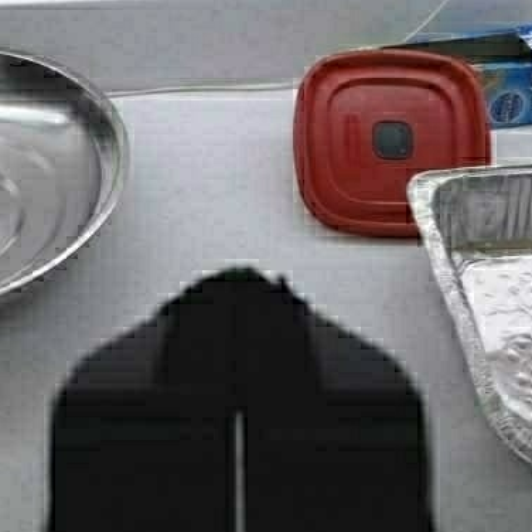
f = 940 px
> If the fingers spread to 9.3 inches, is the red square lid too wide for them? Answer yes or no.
no
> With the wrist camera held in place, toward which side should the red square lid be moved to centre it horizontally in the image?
left
